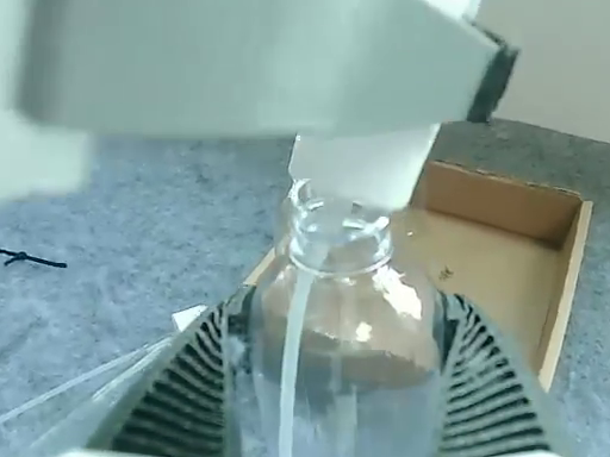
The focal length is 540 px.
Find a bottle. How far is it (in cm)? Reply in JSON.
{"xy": [367, 384], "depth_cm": 11.1}
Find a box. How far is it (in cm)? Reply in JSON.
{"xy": [497, 239], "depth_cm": 35.8}
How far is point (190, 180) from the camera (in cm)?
40.9
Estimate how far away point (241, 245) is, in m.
0.353
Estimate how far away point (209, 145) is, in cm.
44.9
